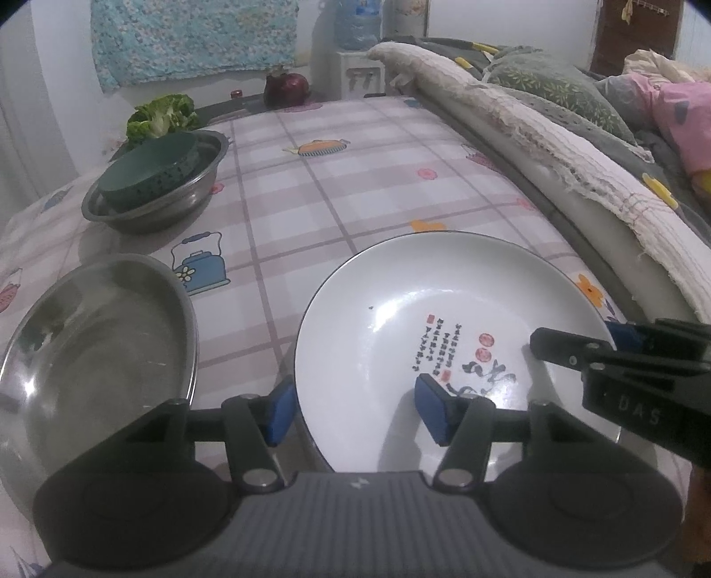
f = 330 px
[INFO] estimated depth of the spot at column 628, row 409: 8.9 cm
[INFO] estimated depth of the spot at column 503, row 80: 40.5 cm
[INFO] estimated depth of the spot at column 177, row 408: 8.6 cm
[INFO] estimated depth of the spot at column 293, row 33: 145.4 cm
